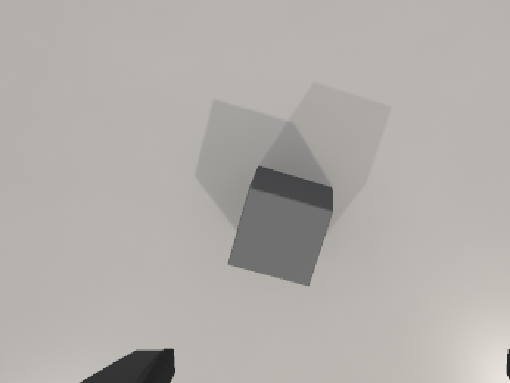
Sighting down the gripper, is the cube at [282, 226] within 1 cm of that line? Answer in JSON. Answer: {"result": false}
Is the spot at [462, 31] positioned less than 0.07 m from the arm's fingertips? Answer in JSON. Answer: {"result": false}
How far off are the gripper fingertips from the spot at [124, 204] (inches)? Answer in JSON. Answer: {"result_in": 5}
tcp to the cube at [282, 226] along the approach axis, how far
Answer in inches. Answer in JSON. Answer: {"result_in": 3}
